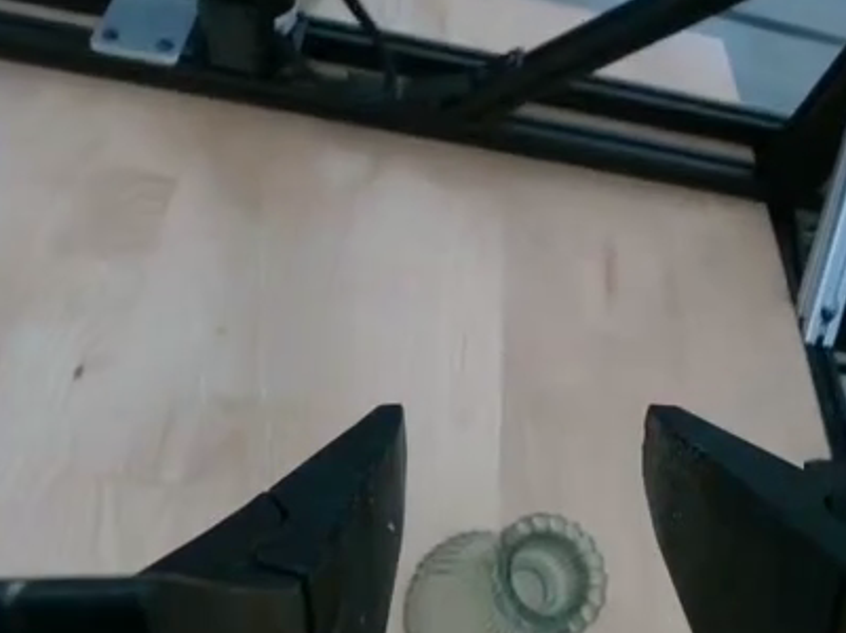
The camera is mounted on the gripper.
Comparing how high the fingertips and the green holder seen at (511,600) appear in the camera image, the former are higher.
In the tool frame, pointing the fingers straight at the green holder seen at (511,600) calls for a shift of 7 mm right and 104 mm down.
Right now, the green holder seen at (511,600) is 127 mm from the gripper tips.
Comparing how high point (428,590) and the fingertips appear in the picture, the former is lower.
